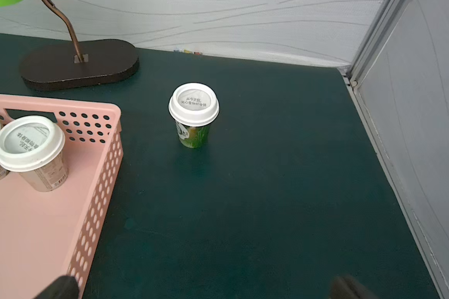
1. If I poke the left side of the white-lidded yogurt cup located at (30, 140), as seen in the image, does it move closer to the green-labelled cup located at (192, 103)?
Yes
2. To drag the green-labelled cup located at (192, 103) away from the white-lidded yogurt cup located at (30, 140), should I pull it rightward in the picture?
Yes
